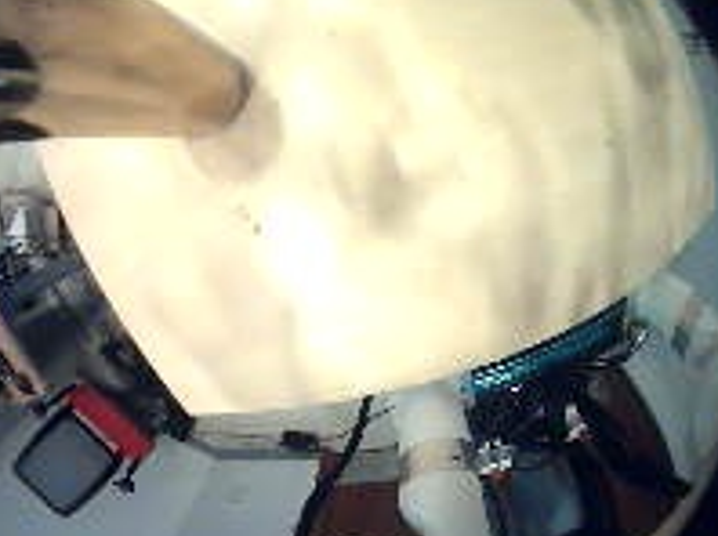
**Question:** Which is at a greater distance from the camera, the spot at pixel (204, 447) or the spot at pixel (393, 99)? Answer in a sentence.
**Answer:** The spot at pixel (204, 447), it's more distant.

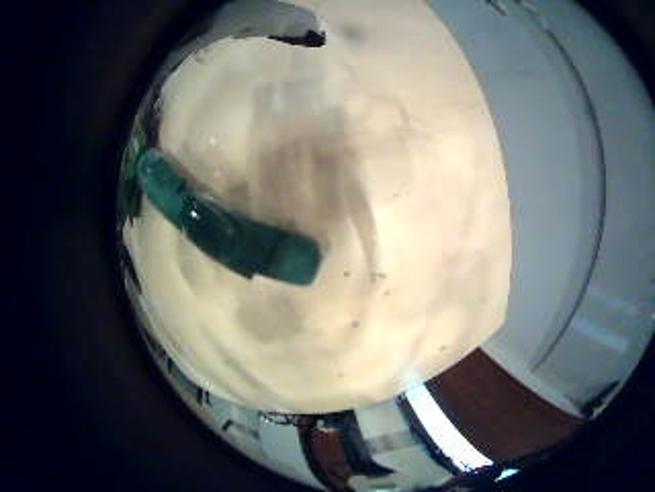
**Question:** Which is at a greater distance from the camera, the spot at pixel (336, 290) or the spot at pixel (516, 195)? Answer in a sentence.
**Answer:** The spot at pixel (516, 195), it's more distant.

